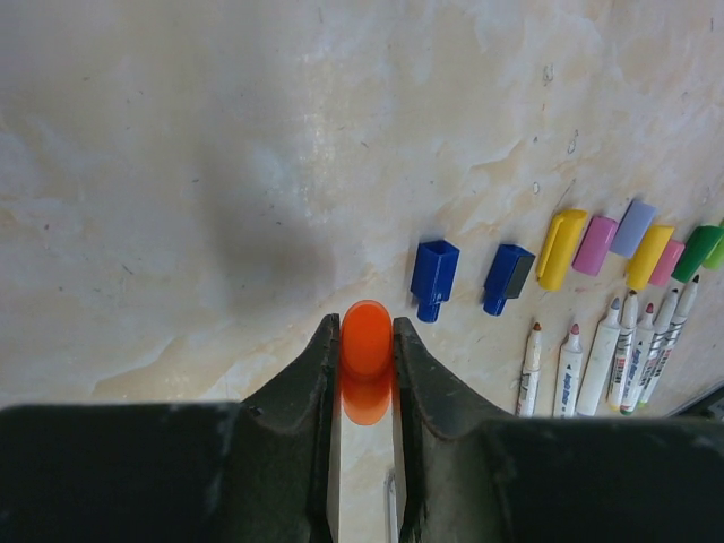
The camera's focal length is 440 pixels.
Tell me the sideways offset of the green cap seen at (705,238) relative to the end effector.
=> Right 22.0 centimeters.
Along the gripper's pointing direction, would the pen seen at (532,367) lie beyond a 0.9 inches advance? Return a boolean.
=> True
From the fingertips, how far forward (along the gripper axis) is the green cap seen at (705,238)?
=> 12.3 centimeters.
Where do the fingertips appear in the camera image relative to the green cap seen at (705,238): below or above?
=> Below.
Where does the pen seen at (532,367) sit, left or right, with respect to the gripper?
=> Right.
